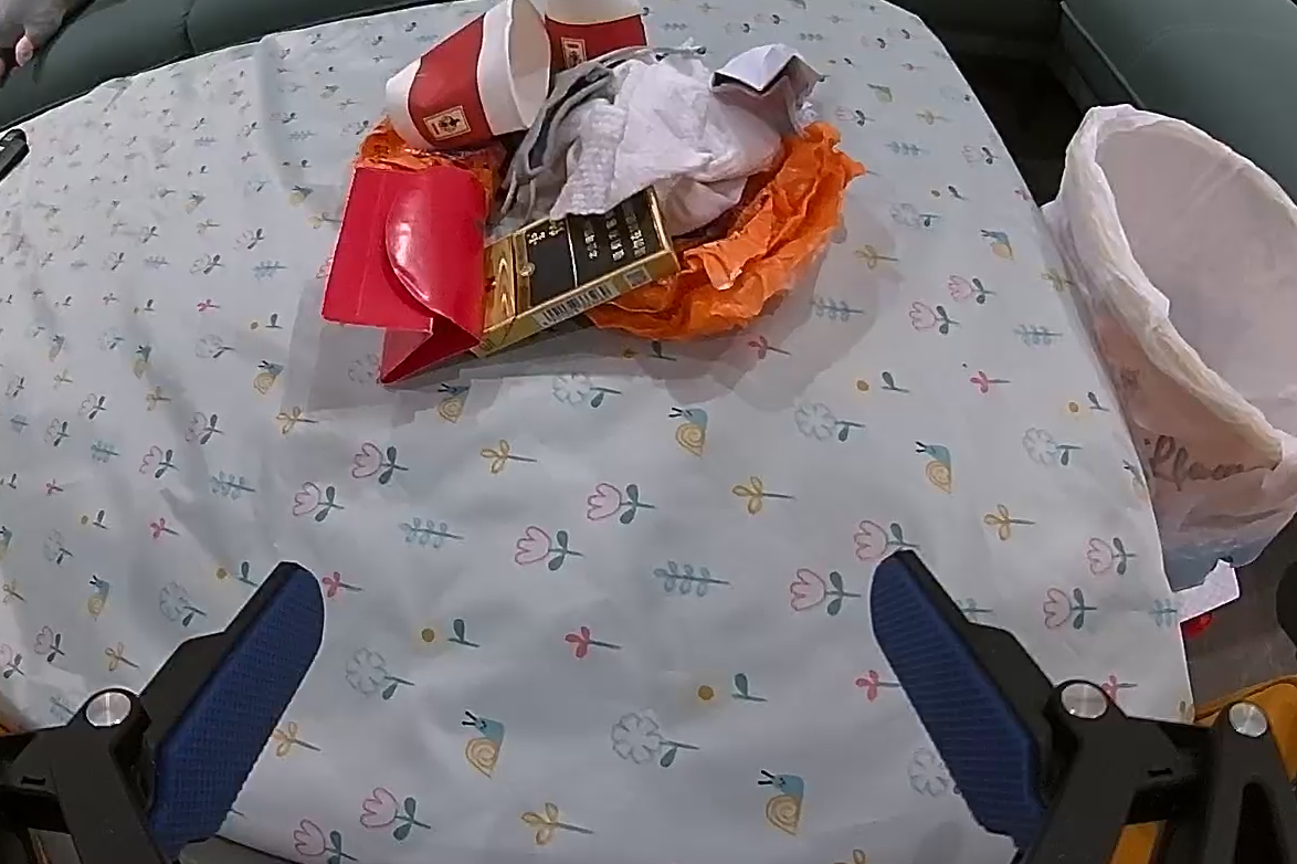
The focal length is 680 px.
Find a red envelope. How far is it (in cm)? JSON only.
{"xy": [413, 265], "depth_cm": 26.6}
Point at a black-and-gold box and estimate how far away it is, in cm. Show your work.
Position in the image: (579, 276)
Edges: (485, 302), (665, 221)
Apparent span = sqrt((665 - 485)^2 + (302 - 221)^2) = 197 px
Real span ≈ 8.3 cm
Distance = focal length * real span / apparent span = 680 * 8.3 / 197 = 28.6 cm
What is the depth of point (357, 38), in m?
0.504
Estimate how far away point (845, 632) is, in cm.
20.3
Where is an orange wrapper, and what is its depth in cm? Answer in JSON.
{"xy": [767, 243], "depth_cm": 27.7}
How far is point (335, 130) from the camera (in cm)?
41.9
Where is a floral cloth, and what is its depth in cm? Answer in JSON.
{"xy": [480, 530], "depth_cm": 24.2}
